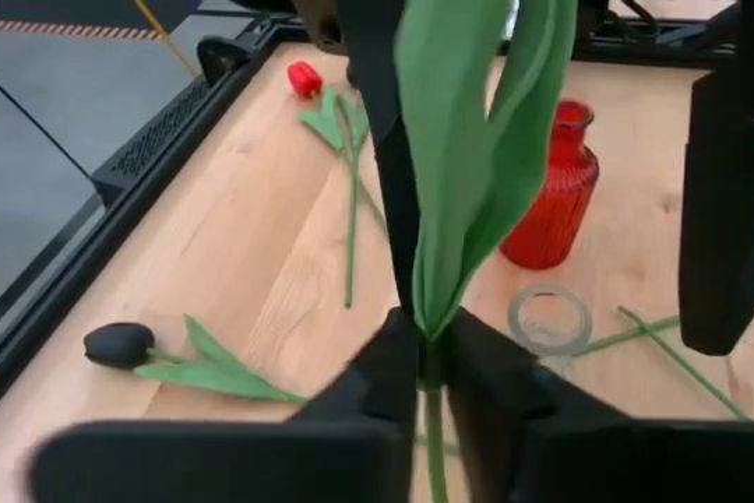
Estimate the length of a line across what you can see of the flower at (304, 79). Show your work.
Physical size ≈ 4.7 cm
Edges: (289, 65), (317, 92)
Size in the image = sqrt((317 - 289)^2 + (92 - 65)^2) = 39 px
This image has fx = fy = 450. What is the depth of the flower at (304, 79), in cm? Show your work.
Distance = focal length * physical size / size in the image = 450 * 4.7 / 39 = 54.2 cm
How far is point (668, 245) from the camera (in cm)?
36.0
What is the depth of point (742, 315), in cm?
9.4
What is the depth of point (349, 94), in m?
0.519
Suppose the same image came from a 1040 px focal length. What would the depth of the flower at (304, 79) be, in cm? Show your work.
Distance = focal length * physical size / size in the image = 1040 * 4.7 / 39 = 125.3 cm
